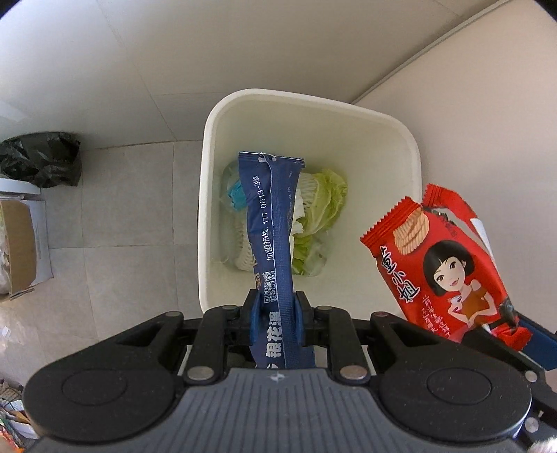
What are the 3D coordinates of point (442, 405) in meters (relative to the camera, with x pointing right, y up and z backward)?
(0.039, -0.041, -0.041)

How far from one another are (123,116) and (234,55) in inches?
11.67

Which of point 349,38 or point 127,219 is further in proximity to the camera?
point 127,219

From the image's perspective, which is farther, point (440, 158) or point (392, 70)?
point (392, 70)

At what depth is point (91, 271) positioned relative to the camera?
2.185ft

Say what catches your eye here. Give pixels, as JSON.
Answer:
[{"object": "white bin", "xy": [244, 105]}]

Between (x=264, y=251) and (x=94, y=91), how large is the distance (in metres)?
0.41

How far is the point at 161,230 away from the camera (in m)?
0.71

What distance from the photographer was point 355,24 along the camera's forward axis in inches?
7.85

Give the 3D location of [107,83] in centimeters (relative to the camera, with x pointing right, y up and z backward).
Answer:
(-26.7, 23.4, -28.0)

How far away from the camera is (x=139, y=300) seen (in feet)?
2.33

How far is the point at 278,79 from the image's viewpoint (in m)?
0.34

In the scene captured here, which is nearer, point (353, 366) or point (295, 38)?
point (353, 366)

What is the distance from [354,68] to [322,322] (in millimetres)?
335

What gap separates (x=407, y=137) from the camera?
0.24m

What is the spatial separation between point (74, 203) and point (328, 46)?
81.7cm

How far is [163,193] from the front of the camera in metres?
0.70

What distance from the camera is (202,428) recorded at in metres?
0.04
